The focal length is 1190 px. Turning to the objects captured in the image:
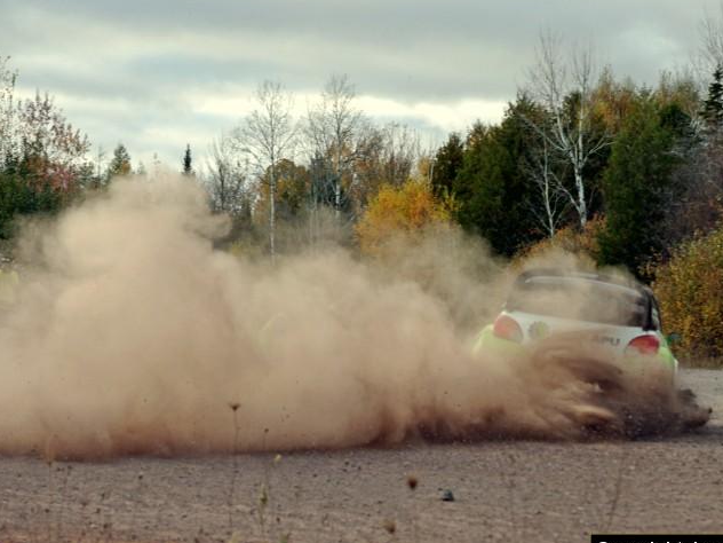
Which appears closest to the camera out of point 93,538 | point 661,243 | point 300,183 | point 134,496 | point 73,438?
point 93,538

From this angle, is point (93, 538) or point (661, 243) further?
point (661, 243)

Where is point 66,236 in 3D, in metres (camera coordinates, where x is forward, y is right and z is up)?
(13.35, -3.34, 0.39)

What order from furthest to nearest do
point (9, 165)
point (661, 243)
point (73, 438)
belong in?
point (661, 243), point (9, 165), point (73, 438)

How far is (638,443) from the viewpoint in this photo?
44.4ft

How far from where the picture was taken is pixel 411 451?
12798 millimetres

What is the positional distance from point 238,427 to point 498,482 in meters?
3.15

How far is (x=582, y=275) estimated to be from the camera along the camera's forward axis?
15.3 m

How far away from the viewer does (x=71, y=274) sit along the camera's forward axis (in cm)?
1330

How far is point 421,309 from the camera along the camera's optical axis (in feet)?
49.4

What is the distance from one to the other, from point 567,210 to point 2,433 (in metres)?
56.8

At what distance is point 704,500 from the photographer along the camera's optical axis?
10.2 meters

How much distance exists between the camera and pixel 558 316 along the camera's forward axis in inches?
574

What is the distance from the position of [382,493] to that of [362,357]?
12.3ft

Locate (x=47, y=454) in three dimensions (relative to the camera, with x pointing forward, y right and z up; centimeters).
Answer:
(1144, -304, -177)

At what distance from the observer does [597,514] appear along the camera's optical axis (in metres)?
9.39

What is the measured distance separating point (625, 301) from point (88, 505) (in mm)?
7868

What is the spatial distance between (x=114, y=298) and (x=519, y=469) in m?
4.76

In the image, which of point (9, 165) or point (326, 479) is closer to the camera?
point (326, 479)

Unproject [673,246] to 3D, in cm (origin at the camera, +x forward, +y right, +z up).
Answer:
(4507, 1168, 92)

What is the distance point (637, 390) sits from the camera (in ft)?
46.6

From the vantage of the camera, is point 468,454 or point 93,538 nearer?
point 93,538

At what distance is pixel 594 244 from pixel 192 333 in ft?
155
